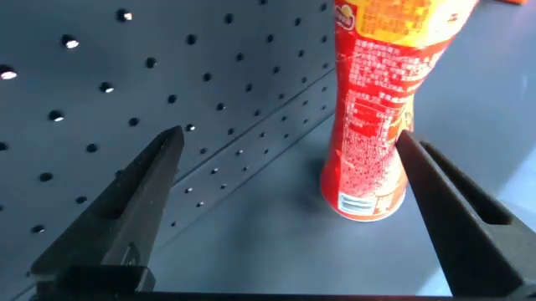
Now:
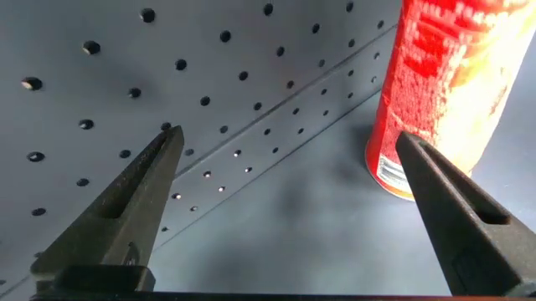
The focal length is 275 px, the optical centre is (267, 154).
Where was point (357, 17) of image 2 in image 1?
[307, 61]
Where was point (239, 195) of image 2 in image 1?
[214, 209]
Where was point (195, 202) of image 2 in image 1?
[176, 218]
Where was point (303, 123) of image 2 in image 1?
[268, 144]
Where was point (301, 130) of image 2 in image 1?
[266, 151]
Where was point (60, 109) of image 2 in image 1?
[72, 136]
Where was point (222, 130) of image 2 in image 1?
[202, 151]
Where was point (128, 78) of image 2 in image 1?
[129, 110]
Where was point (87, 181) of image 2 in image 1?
[85, 199]
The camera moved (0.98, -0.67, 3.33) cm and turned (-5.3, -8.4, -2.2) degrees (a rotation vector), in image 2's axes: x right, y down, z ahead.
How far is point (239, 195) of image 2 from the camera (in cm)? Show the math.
Same point in image 1: (214, 209)
Lens distortion: small
Corrected for the turn = (214, 209) rotated by (5.3, 8.4, 2.2) degrees = (254, 181)
Disparity in x = 254 - 239 = 15 px
Pixels from centre = 254 - 267 = -13 px
Depth = (focal length × move right - pixels from centre × move ahead) / disparity = (275 × 0.98 - (-13) × 3.33) / 15 = (269.5 - (-43.29)) / 15 = 312.79 / 15 = 20.9 cm
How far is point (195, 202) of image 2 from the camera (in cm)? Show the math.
Same point in image 1: (176, 218)
Lens distortion: small
Corrected for the turn = (176, 218) rotated by (5.3, 8.4, 2.2) degrees = (218, 187)
Disparity in x = 218 - 195 = 23 px
Pixels from centre = 218 - 267 = -49 px
Depth = (focal length × move right - pixels from centre × move ahead) / disparity = (275 × 0.98 - (-49) × 3.33) / 23 = (269.5 - (-163.17)) / 23 = 432.67 / 23 = 18.8 cm
